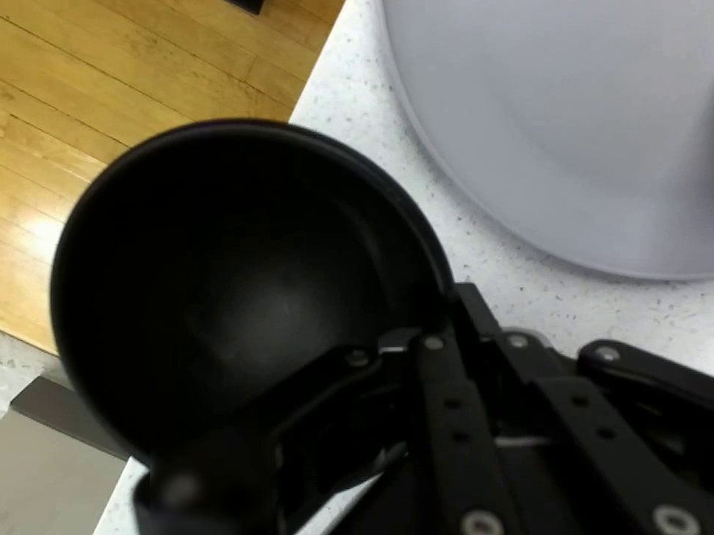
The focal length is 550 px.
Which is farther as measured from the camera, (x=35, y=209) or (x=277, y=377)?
(x=35, y=209)

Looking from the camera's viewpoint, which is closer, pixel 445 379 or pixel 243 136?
pixel 445 379

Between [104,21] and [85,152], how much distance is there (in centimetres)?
27.2

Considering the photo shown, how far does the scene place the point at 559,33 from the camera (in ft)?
0.722

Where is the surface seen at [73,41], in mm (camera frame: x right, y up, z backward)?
(-558, 446, -1061)

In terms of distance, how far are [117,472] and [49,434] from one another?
18.3 cm

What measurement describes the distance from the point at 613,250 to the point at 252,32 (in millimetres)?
966

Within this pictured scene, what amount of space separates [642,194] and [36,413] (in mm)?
1440

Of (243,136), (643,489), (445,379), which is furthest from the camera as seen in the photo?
(243,136)

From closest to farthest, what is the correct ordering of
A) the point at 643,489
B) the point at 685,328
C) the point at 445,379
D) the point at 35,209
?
1. the point at 643,489
2. the point at 445,379
3. the point at 685,328
4. the point at 35,209

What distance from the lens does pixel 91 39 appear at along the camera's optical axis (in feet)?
3.477

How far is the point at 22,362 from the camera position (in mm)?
1373

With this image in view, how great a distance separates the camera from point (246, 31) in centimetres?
104.6

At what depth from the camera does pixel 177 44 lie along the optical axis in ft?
3.481

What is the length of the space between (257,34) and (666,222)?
968 millimetres

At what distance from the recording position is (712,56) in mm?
220

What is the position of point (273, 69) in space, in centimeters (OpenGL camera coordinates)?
(-16.5, 39.0, -107.1)

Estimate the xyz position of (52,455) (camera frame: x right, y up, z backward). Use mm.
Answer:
(-698, -431, -1235)

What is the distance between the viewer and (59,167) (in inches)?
46.04

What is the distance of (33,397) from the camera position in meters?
1.334

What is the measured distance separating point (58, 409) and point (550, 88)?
1.453 m

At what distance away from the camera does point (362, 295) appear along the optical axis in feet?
0.658

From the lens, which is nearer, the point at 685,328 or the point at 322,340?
the point at 322,340
